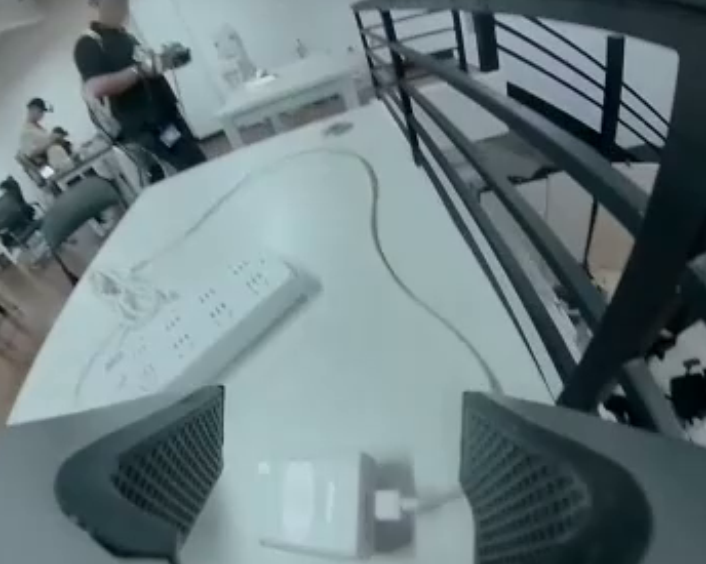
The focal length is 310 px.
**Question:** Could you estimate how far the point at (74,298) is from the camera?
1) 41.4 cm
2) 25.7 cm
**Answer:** 1

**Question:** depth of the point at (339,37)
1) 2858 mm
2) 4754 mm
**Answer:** 1

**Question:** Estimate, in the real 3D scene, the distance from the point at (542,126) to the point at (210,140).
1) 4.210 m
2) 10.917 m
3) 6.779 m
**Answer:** 1

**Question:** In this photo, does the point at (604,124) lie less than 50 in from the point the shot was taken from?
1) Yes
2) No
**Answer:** 2

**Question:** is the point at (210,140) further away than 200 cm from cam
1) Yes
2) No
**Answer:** 1

